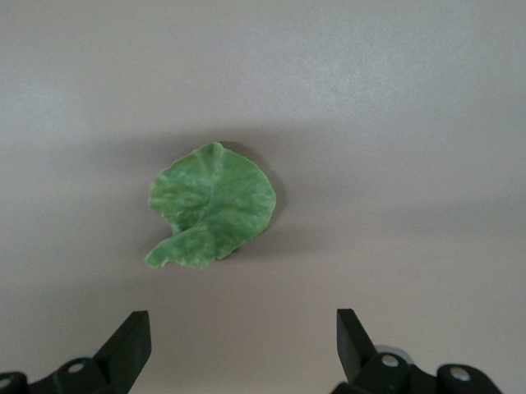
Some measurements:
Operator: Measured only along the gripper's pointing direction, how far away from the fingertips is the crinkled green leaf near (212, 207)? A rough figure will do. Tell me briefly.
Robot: About 146 mm, forward only.
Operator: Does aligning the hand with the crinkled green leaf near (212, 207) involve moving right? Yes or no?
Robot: no
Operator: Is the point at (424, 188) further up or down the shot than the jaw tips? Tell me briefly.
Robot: In the shot, the point at (424, 188) appears further up.
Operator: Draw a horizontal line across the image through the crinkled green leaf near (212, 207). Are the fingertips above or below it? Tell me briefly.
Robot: In the image, the fingertips are below the crinkled green leaf near (212, 207).
